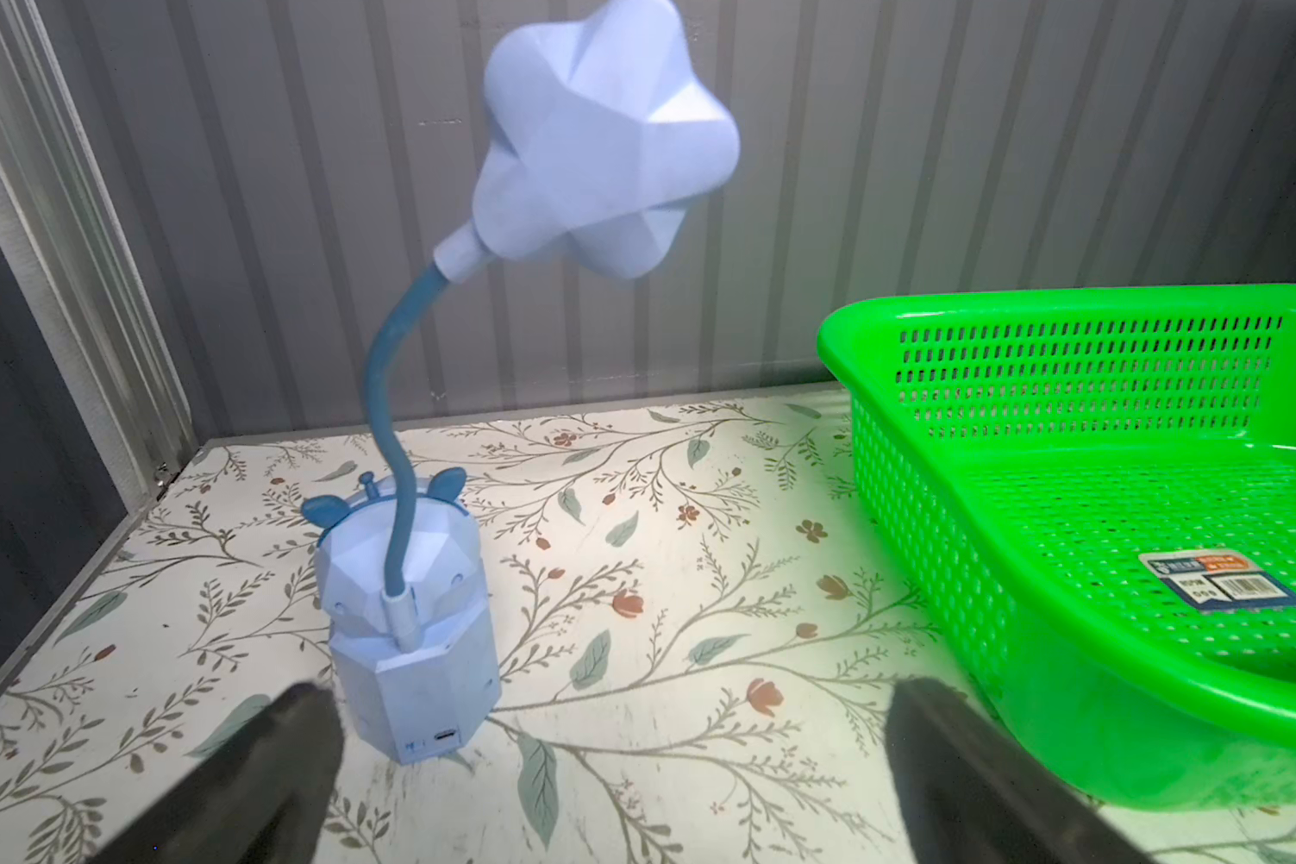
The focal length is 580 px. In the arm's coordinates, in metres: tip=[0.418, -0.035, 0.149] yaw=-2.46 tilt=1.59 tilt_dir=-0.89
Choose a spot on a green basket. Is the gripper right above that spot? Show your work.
Green basket: pixel (1081, 429)
Spot straight below the gripper: below the image
Offset right in the image ≈ 0.303 m
Offset up in the image ≈ 0.262 m
Image right, in the arm's axes = (cos(yaw), sin(yaw)) = (cos(-2.46), sin(-2.46)) = (-0.777, -0.630)
Image up, in the arm's axes = (-sin(yaw), cos(yaw)) = (0.630, -0.777)
Move = offset right × image right + offset up × image up = 0.303 × (-0.777, -0.630) + 0.262 × (0.630, -0.777) = (-0.070, -0.394) m
Goal = tip + move = (0.418, -0.035) + (-0.070, -0.394) = (0.348, -0.429) m
Length of the move = √((-0.070)² + (-0.394)²) = 0.400 m
Lined up (within 0.02 m)? 0.400 ≥ 0.02, so no
